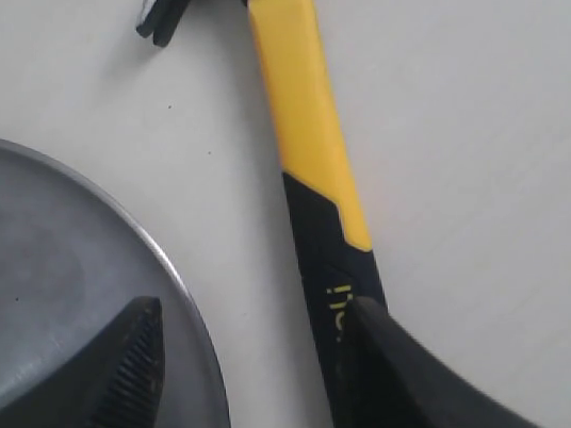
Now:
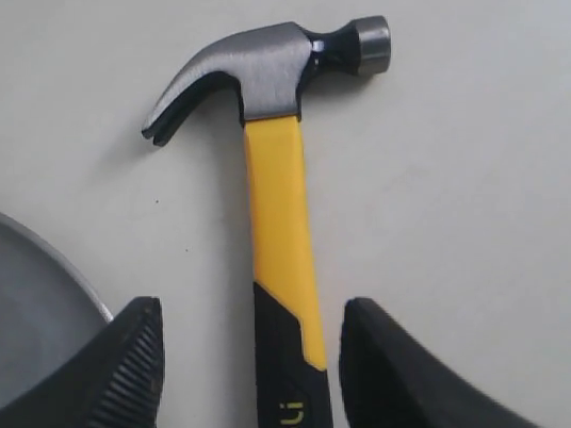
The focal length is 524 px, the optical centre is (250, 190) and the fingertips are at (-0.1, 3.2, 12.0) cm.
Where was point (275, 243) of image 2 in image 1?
[298, 127]
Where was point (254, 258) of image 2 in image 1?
[279, 148]
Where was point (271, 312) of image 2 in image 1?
[304, 200]
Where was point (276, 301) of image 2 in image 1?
[308, 188]
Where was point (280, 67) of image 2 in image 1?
out of view
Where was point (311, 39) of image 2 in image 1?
out of view
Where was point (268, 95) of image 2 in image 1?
out of view
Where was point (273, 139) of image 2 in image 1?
[280, 11]
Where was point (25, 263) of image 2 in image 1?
[49, 191]
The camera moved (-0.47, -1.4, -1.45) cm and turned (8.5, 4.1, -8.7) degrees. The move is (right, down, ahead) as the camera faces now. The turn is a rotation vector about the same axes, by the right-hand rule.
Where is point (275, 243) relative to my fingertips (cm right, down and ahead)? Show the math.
Same point in image 1: (298, 127)
Lens distortion: small
Corrected for the turn = (298, 127) rotated by (-8.5, -4.1, 8.7) degrees = (263, 210)
Disparity in y = 210 - 243 = -33 px
Pixels from centre = 210 - 190 = 20 px
Depth = (focal length * move down - pixels from centre * move ahead) / disparity = (524 * (-1.4) - 20 * (-1.45)) / (-33) = (-733.6 - (-29)) / (-33) = -704.6 / (-33) = 21.4 cm
Right of the camera = (x - centre x) * depth / focal length = (275 - 250) * 21.4 / 524 = 1.0 cm
Down from the camera = (y - centre y) * depth / focal length = (243 - 190) * 21.4 / 524 = 2.2 cm
From the fingertips = (right, down, depth) - fingertips = (1.0, 2.2, 21.4) - (-0.1, 3.2, 12.0) = (1.1, -1.0, 9.4) cm
Between the fingers? no
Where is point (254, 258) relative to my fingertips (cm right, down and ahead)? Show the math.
Same point in image 1: (279, 148)
Lens distortion: small
Corrected for the turn = (279, 148) rotated by (-8.5, -4.1, 8.7) degrees = (242, 228)
Disparity in y = 228 - 258 = -30 px
Pixels from centre = 228 - 190 = 38 px
Depth = (focal length * move down - pixels from centre * move ahead) / disparity = (524 * (-1.4) - 38 * (-1.45)) / (-30) = (-733.6 - (-55.1)) / (-30) = -678.5 / (-30) = 22.6 cm
Right of the camera = (x - centre x) * depth / focal length = (254 - 250) * 22.6 / 524 = 0.2 cm
Down from the camera = (y - centre y) * depth / focal length = (258 - 190) * 22.6 / 524 = 2.9 cm
From the fingertips = (right, down, depth) - fingertips = (0.2, 2.9, 22.6) - (-0.1, 3.2, 12.0) = (0.3, -0.3, 10.6) cm
Between the fingers? no
